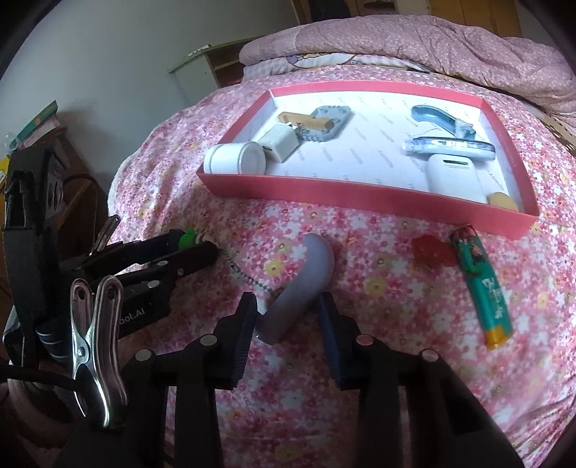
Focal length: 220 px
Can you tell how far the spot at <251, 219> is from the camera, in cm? around 18 centimeters
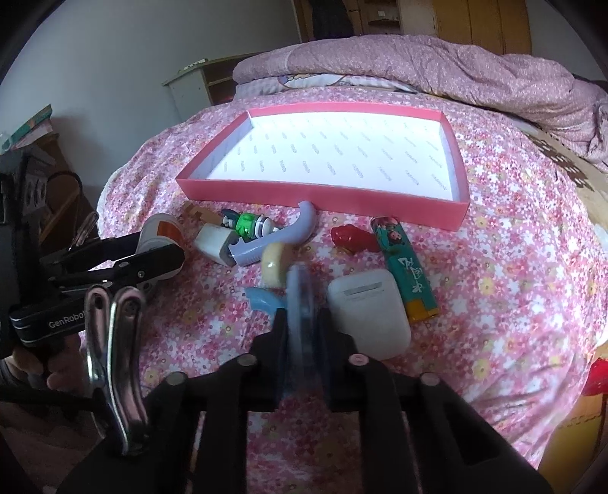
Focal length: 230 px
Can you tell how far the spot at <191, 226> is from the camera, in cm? around 22 centimeters
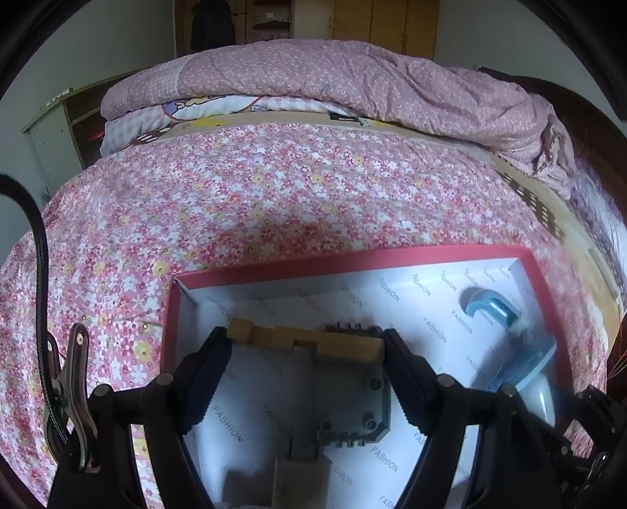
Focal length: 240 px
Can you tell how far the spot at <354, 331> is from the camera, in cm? around 13 centimeters
